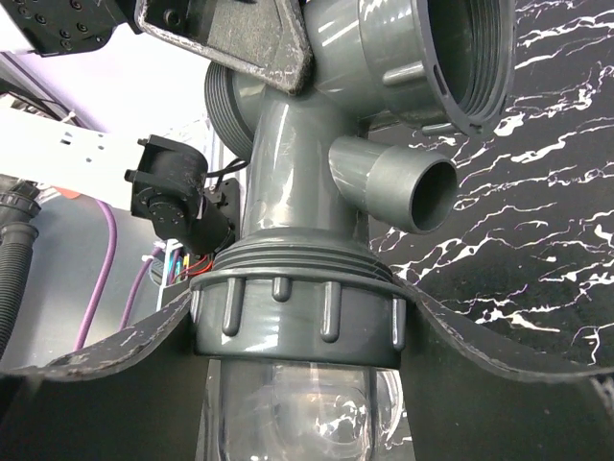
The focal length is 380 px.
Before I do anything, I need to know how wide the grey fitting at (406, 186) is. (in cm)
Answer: 2.1 cm
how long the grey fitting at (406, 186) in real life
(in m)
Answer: 0.036 m
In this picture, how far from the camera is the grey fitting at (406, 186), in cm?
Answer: 9.7 cm
